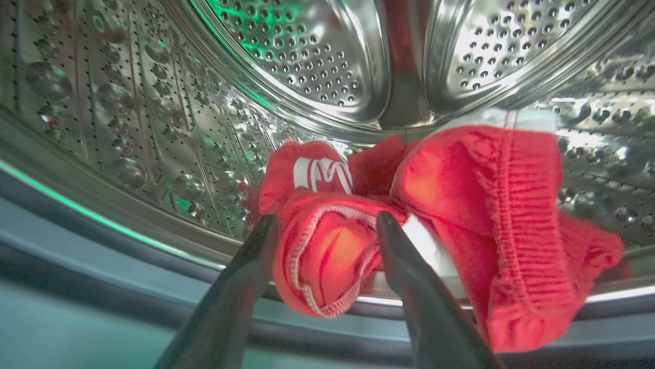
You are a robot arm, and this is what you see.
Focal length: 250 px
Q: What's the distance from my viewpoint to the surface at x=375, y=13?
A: 278 millimeters.
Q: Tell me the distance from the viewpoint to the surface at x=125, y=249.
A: 116 millimeters.
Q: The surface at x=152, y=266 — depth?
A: 120 millimeters.
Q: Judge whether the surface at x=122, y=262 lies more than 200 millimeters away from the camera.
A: No.
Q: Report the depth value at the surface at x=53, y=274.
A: 94 millimeters.
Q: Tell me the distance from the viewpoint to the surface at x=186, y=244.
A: 135 millimeters.
